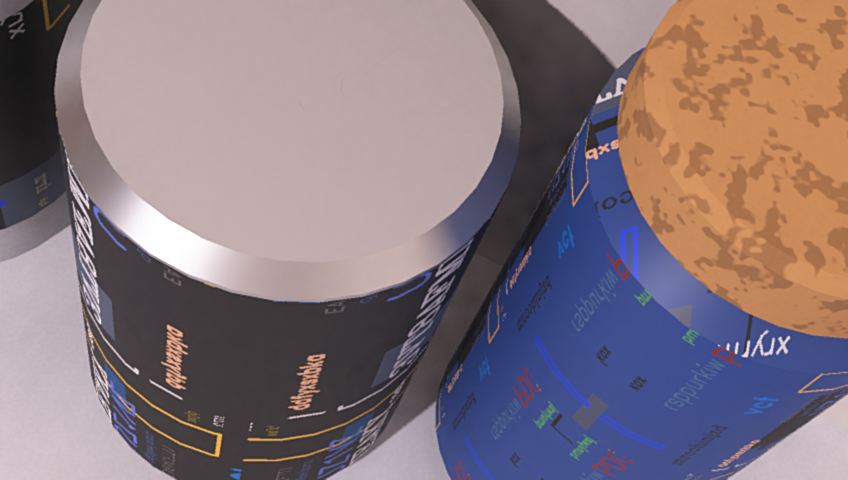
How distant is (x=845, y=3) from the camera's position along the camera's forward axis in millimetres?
175

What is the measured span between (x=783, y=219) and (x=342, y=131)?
0.219ft

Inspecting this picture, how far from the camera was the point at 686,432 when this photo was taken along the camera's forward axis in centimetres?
19.1

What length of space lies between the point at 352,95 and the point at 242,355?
4.5 centimetres

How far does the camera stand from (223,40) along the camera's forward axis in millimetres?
184

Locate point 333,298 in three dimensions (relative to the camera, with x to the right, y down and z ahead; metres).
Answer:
(-0.013, 0.009, 0.171)

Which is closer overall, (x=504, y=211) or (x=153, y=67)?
(x=153, y=67)

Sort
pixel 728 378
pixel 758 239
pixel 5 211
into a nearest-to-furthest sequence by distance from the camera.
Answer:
pixel 758 239 < pixel 728 378 < pixel 5 211

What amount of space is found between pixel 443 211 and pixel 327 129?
0.87 inches

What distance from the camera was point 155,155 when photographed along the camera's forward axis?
0.564ft

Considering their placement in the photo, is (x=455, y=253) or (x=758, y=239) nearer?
(x=758, y=239)

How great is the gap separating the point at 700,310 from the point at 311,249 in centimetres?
5.6

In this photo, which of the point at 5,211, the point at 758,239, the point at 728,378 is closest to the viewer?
the point at 758,239

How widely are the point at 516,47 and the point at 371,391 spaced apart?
0.244 ft

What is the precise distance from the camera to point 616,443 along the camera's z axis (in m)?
0.203

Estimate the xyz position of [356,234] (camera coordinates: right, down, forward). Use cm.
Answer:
(-1.0, -0.1, 17.2)

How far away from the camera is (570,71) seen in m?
0.234

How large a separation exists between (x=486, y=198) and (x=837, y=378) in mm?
58

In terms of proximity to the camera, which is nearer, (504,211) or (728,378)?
(728,378)

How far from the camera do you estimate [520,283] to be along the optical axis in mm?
208

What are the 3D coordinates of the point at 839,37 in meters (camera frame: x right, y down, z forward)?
(0.061, -0.030, 0.171)

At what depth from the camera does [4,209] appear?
0.846ft

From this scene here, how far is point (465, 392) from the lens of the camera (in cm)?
24.6
